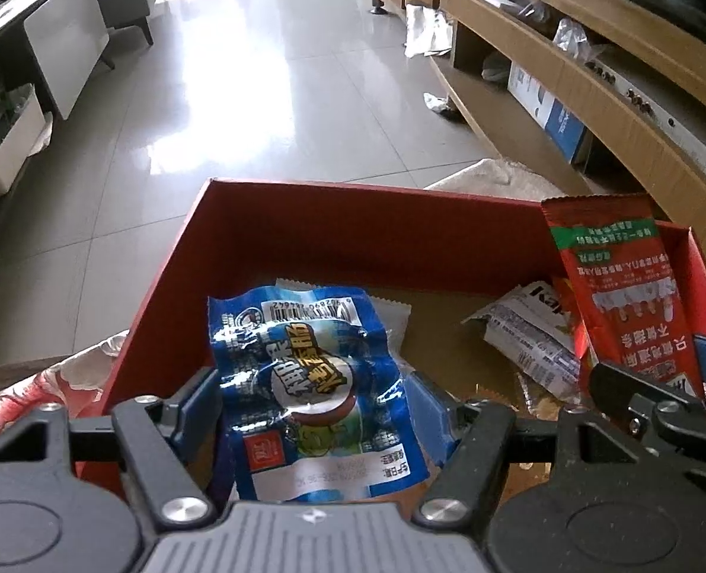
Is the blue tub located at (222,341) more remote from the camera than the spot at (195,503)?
no blue tub in this image
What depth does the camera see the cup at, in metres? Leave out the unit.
not in frame
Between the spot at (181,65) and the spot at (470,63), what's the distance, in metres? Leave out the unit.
0.857
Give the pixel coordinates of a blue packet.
(316,387)
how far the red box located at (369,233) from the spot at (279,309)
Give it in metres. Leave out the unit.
0.092
